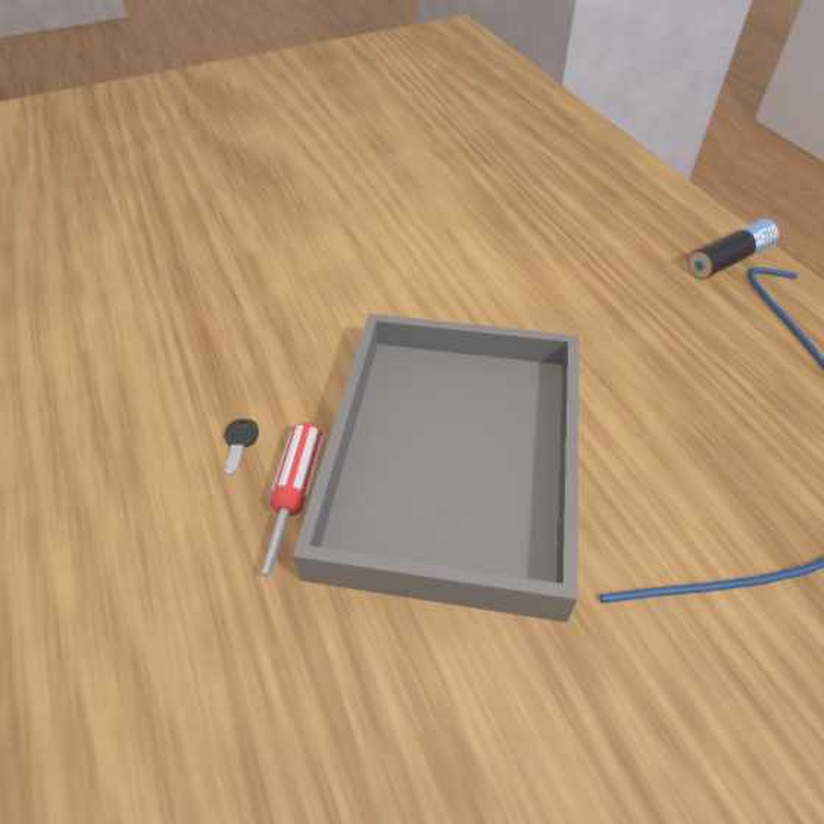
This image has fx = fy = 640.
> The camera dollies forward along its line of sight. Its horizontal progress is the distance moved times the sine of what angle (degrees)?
39
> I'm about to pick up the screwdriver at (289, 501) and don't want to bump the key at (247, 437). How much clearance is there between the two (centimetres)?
2.2
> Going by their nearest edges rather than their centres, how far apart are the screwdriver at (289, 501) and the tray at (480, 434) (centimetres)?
0.7
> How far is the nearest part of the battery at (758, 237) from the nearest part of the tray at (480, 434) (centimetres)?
13.2
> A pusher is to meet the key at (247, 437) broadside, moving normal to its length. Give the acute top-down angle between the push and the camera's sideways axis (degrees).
5
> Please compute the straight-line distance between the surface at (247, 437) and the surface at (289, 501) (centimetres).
6.1
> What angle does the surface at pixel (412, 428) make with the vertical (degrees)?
90
